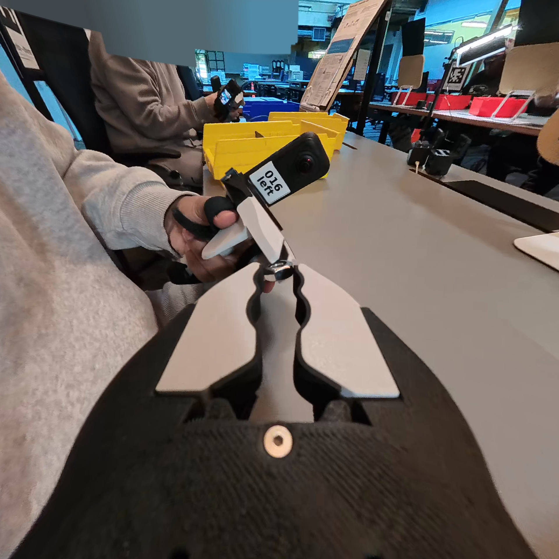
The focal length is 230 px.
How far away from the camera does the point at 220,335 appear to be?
81 millimetres

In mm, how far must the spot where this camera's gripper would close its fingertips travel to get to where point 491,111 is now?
2492

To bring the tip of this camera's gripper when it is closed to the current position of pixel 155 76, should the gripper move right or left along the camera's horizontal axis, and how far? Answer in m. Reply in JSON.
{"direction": "left", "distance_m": 0.481}

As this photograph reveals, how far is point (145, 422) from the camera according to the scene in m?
0.06

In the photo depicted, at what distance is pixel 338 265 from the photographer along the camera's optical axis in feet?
1.09

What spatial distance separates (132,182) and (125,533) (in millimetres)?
329

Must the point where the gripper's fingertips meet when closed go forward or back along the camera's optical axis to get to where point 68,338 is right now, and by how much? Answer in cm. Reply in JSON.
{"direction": "forward", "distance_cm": 5.5}

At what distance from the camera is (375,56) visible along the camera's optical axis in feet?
4.26

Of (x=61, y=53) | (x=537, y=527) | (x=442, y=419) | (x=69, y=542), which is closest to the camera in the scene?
(x=69, y=542)

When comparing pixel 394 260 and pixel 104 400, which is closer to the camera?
pixel 104 400

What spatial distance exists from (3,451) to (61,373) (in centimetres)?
5.4

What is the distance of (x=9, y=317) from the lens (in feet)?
0.57

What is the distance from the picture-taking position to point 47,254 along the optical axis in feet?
0.76

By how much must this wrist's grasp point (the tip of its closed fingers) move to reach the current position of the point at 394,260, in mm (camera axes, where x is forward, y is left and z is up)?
(200, -169, 21)

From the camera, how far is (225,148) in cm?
47.3

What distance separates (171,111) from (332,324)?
114.2 centimetres

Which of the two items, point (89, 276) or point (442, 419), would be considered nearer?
point (442, 419)

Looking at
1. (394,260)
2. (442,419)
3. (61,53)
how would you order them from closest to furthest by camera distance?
(442,419), (394,260), (61,53)

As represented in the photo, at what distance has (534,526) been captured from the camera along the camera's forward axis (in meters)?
0.14

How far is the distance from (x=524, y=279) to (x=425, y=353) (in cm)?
22.0

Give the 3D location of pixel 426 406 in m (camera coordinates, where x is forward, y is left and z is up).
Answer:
(0.062, -0.039, -0.033)

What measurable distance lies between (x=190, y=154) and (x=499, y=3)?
26.177 feet

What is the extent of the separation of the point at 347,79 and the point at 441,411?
6076mm

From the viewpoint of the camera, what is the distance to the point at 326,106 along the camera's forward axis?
1.07m

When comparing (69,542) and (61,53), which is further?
(61,53)

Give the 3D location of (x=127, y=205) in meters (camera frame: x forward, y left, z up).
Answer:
(0.285, 0.184, 0.090)

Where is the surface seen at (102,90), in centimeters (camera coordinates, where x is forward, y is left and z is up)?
(85.6, 64.4, 69.1)
